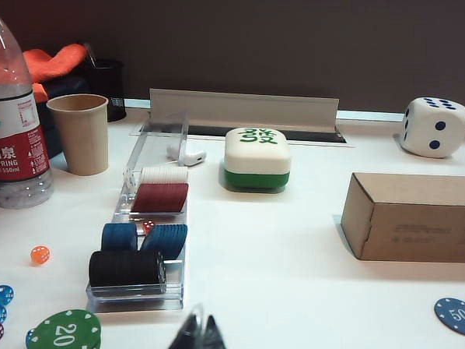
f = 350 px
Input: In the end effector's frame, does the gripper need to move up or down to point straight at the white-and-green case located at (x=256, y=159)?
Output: Down
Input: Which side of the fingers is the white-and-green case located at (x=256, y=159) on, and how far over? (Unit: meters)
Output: Right 0.034 meters
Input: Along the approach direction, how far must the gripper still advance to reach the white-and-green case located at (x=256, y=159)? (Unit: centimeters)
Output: Approx. 33.3 centimeters
